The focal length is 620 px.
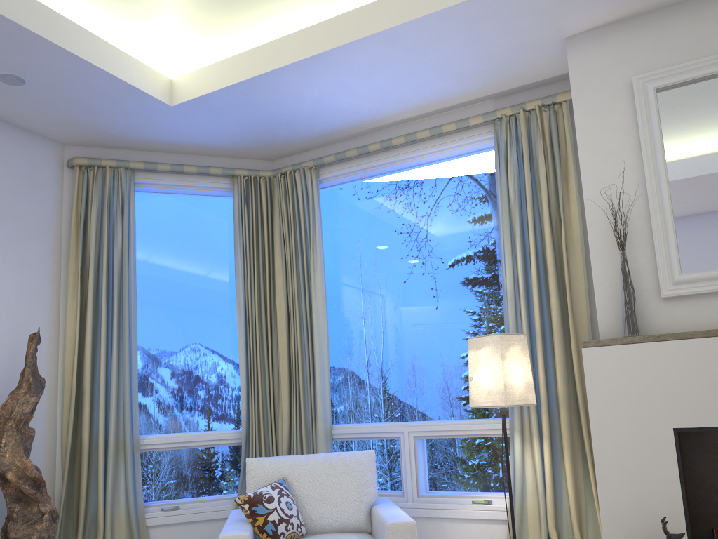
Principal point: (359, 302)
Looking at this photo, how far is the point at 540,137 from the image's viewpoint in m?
3.10

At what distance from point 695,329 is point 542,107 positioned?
135 cm

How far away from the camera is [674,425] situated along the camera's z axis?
7.59ft

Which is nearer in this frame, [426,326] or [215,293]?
[426,326]

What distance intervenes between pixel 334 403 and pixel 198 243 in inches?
50.5

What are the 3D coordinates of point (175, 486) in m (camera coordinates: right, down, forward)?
(-1.03, 1.03, 3.48)

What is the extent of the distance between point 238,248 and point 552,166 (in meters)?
1.87

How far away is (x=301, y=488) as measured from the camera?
2.90m

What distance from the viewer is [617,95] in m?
2.65

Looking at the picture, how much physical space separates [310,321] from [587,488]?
5.68 ft

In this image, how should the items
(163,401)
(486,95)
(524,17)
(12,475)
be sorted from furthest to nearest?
(163,401), (486,95), (12,475), (524,17)

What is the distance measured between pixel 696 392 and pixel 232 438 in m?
2.43

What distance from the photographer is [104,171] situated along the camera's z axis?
3.60 metres

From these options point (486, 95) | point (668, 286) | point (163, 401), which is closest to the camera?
point (668, 286)

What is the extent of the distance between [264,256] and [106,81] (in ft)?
4.34

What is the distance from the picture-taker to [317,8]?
9.51 feet

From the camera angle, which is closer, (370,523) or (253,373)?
(370,523)

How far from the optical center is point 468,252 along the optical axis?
337 cm

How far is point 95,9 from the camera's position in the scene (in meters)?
2.86

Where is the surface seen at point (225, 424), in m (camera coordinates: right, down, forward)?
(-0.79, 0.72, 3.69)

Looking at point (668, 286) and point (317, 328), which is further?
point (317, 328)

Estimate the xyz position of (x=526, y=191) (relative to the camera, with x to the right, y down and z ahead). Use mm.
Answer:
(829, -553, 3079)

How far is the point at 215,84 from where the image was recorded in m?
3.08
